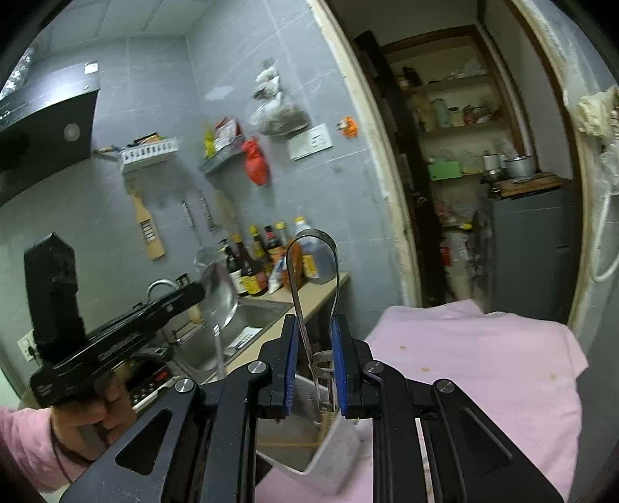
For this photo, is the surface at (336, 167) or the pink-clothed table @ (483, 371) closer to the camera? Answer in a sentence. Answer: The pink-clothed table @ (483, 371) is closer.
Is it the surface at (136, 301) or the surface at (503, 308) that's closer to the camera? Answer in a sentence. Answer: Pretty sure it's the surface at (136, 301).
Which is nearer in depth, the surface at (430, 73) or the white perforated utensil holder @ (332, 452)? Answer in a sentence. Answer: That would be the white perforated utensil holder @ (332, 452).
